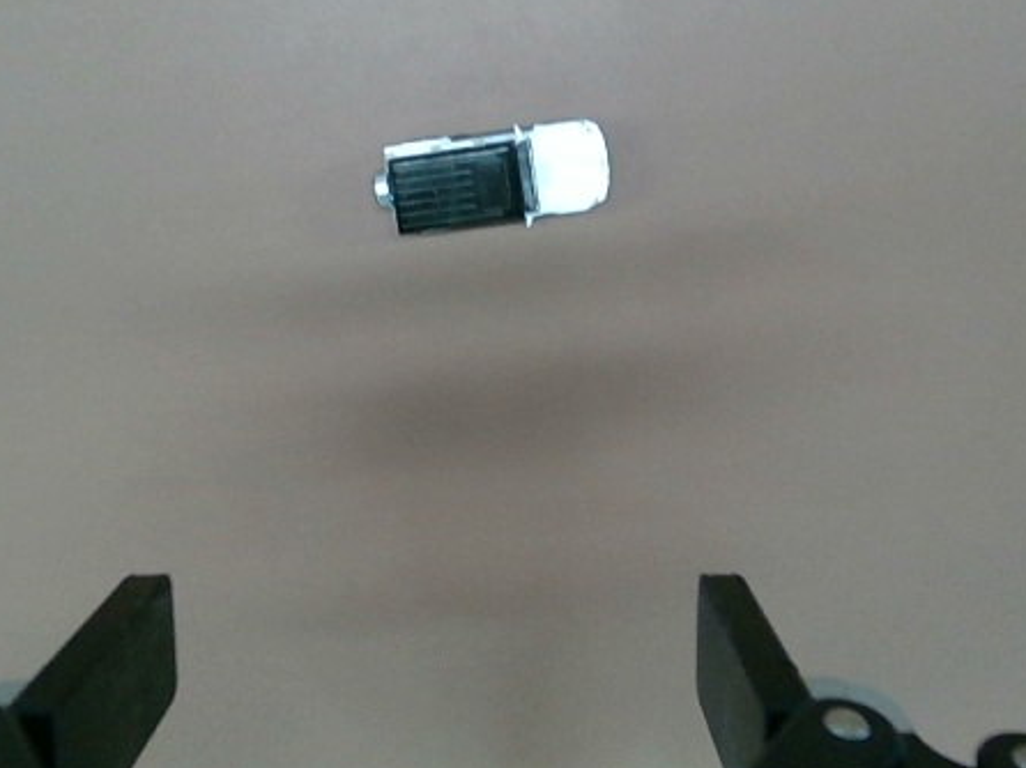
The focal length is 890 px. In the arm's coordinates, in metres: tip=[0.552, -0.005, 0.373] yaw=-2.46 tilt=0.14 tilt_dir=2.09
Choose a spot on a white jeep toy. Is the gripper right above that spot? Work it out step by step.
White jeep toy: at (493, 178)
Where the gripper would land: (489, 229)
Error right in the picture: about 0.003 m
Error up in the picture: about 0.029 m
Picture right, in the arm's axes = (cos(yaw), sin(yaw)) = (cos(-2.46), sin(-2.46)) = (-0.777, -0.630)
Picture up, in the arm's axes = (-sin(yaw), cos(yaw)) = (0.630, -0.777)
Move = error right * picture right + error up * picture up = 0.003 * (-0.777, -0.630) + 0.029 * (0.630, -0.777) = (0.016, -0.024) m
New position = tip + move = (0.552, -0.005) + (0.016, -0.024) = (0.568, -0.029) m
Distance to move = sqrt(0.016^2 + (-0.024)^2) = 0.029 m
Lined up (within 0.02 m)? 0.029 >= 0.02, so no
